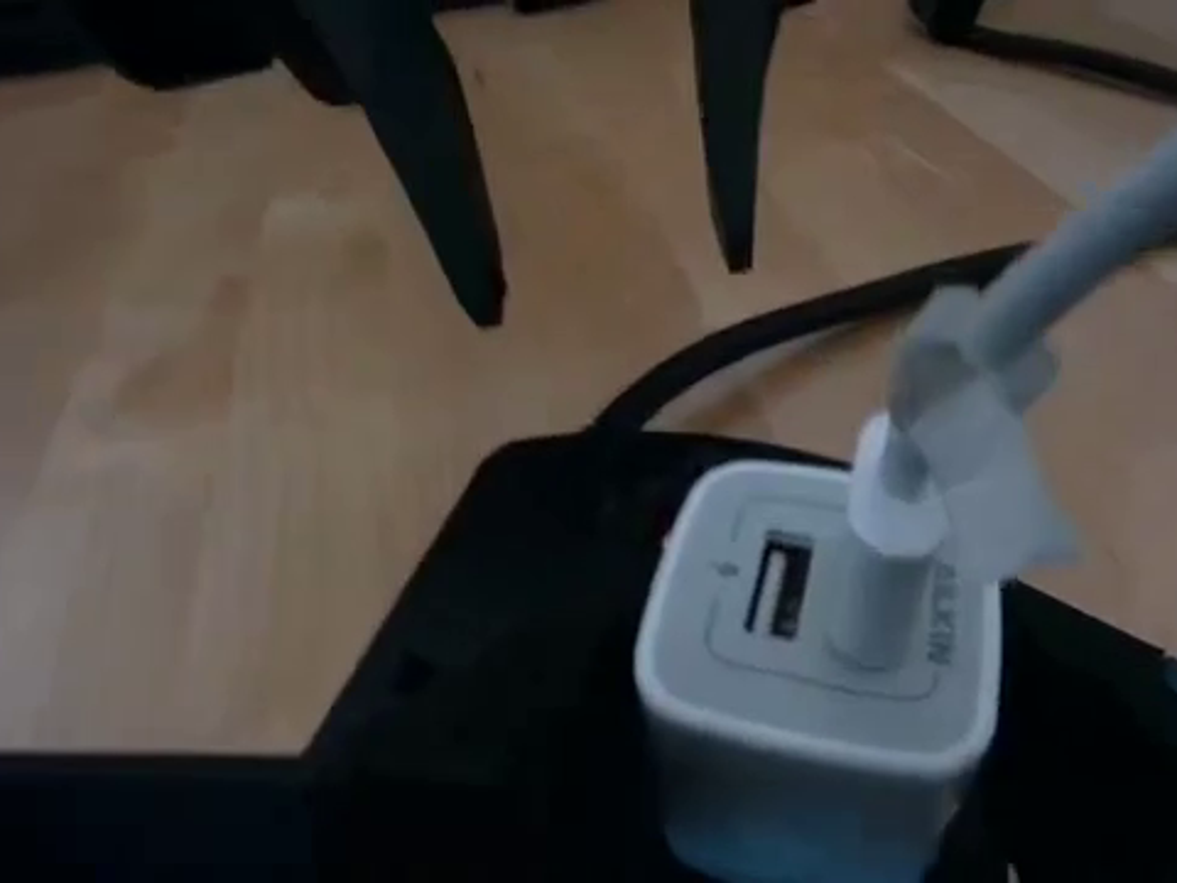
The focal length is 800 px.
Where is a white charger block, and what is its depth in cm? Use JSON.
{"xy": [815, 651], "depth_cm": 7.3}
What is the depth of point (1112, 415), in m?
0.197
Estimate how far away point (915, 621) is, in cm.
7.1
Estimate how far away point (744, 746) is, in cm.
7.0
